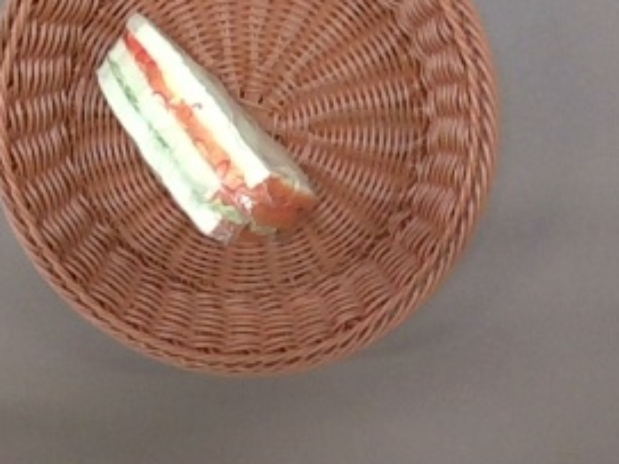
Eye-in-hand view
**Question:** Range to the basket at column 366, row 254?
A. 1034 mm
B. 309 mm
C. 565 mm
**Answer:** C

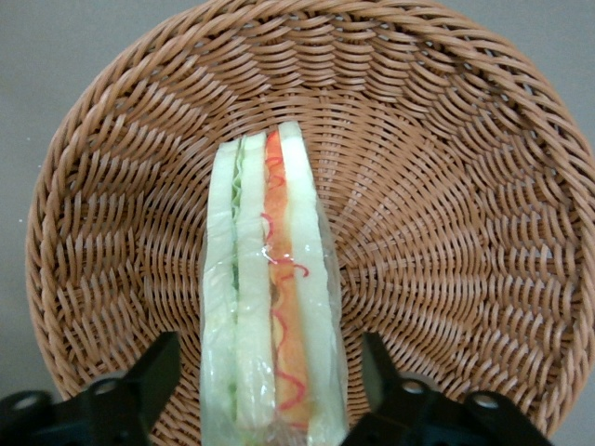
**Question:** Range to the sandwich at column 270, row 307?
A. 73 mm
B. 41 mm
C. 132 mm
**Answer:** C

